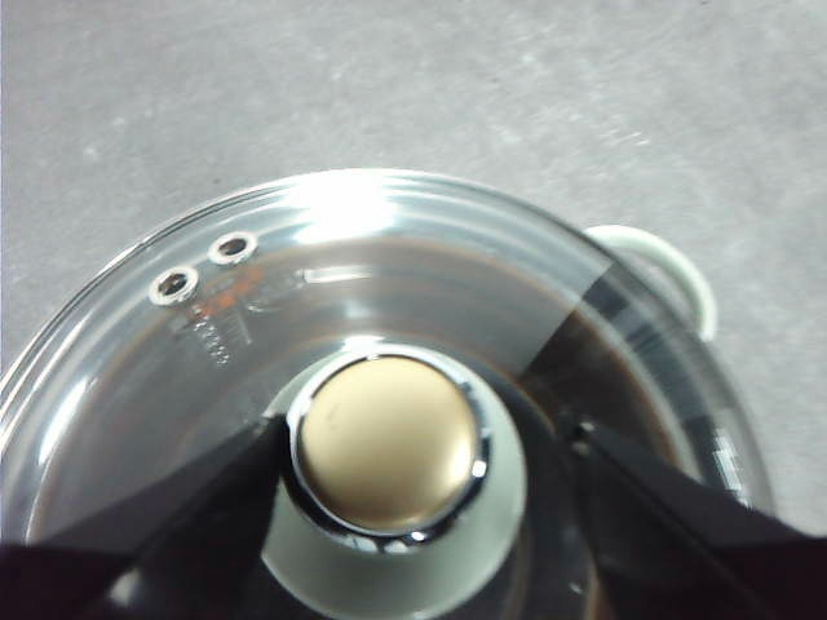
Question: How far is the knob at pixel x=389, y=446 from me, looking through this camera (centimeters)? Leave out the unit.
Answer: 12.6

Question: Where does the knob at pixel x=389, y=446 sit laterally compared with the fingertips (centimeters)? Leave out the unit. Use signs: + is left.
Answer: 0.7

